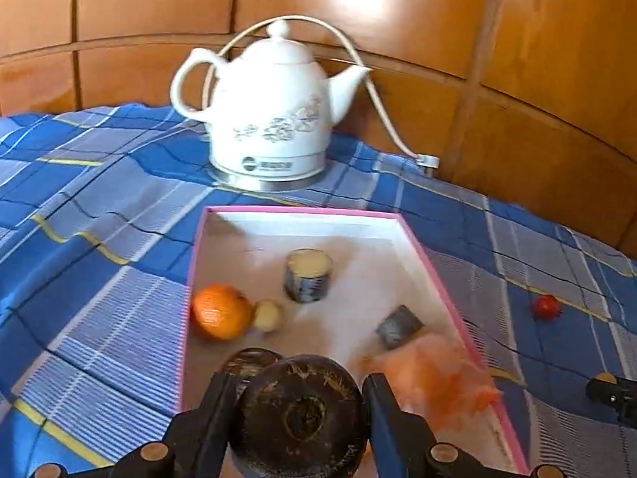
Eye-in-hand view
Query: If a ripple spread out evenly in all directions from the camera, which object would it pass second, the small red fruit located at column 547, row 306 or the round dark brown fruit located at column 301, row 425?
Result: the small red fruit
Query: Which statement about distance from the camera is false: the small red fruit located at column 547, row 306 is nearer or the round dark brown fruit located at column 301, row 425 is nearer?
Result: the small red fruit is nearer
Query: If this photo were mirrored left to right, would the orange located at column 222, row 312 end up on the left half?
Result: no
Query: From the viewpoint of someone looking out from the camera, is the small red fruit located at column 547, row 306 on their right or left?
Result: right
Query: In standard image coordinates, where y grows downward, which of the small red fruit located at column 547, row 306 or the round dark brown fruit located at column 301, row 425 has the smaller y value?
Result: the small red fruit
